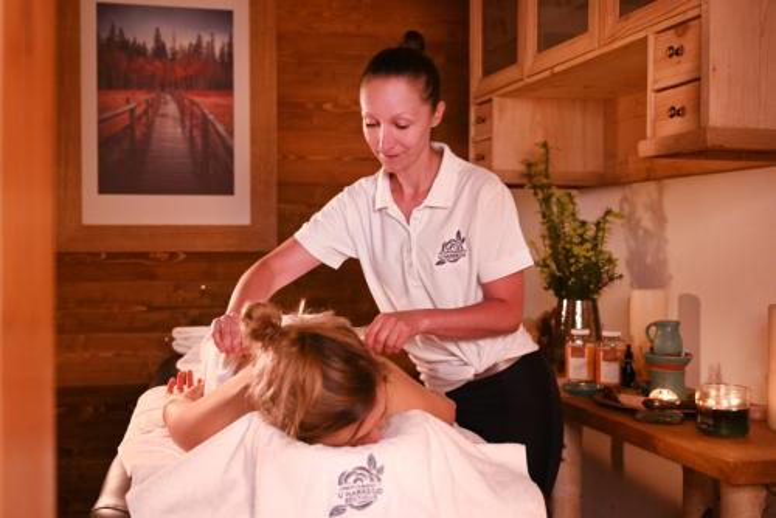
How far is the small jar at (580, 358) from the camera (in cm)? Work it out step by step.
Endpoints: (580, 328), (582, 382)
True size ≈ 15.3 cm
Size in pixels = √((582 − 580)² + (382 − 328)²) = 54 px
Focal length ≈ 890 px
Distance from the camera = focal length × true size ÷ size in pixels = 890 × 15.3 ÷ 54 = 252.2 cm
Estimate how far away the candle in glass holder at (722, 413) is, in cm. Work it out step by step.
Endpoints: (695, 404), (750, 404)
True size ≈ 11.5 cm
Size in pixels = 750 − 695 = 55 px
Distance from the camera = focal length × true size ÷ size in pixels = 890 × 11.5 ÷ 55 = 186.1 cm
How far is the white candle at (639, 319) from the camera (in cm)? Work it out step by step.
Endpoints: (644, 288), (644, 378)
True size ≈ 25.3 cm
Size in pixels = 378 − 288 = 90 px
Distance from the camera = focal length × true size ÷ size in pixels = 890 × 25.3 ÷ 90 = 250.2 cm
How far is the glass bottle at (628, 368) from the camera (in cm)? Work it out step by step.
Endpoints: (629, 343), (628, 387)
True size ≈ 12.2 cm
Size in pixels = √((629 − 628)² + (387 − 343)²) = 44 px
Distance from the camera = focal length × true size ÷ size in pixels = 890 × 12.2 ÷ 44 = 246.8 cm
